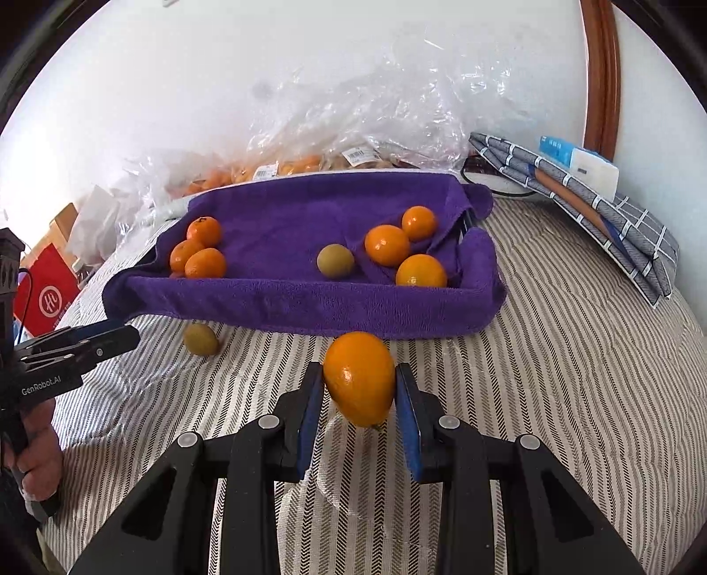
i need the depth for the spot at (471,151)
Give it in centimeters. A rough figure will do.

32 cm

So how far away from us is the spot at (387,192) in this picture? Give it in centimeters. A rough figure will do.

30 cm

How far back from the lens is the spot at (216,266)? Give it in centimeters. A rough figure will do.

21 cm

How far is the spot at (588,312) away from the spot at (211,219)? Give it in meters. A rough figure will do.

0.38 m

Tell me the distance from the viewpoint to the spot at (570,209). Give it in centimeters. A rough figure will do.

22 cm

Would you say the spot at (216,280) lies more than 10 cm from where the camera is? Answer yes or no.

yes

